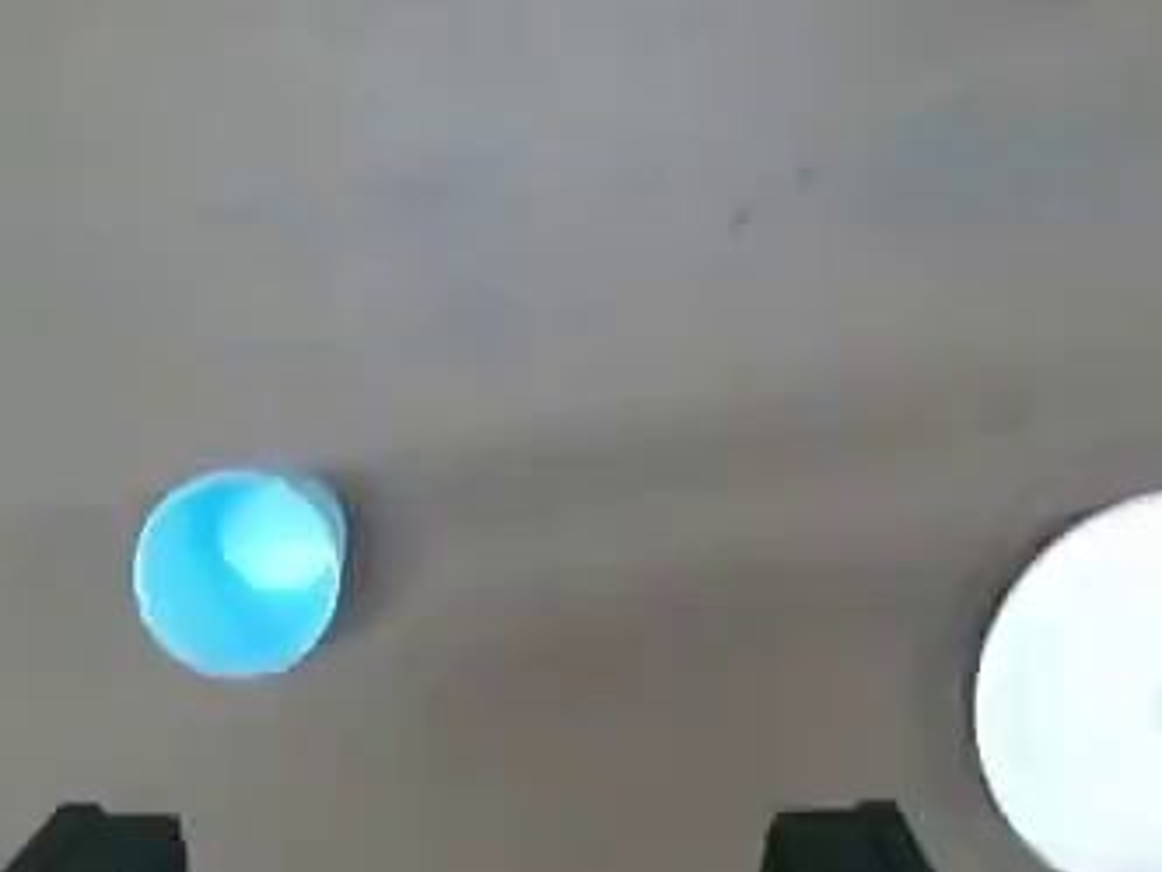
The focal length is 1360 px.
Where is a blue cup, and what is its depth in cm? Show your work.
Position in the image: (236, 565)
Edges: (134, 574), (341, 574)
Apparent size = 341 - 134 = 207 px
True size: about 8.3 cm
Distance = focal length * true size / apparent size = 1360 * 8.3 / 207 = 54.5 cm
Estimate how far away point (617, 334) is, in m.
0.578
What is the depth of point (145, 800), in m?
0.597
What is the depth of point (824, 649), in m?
0.595
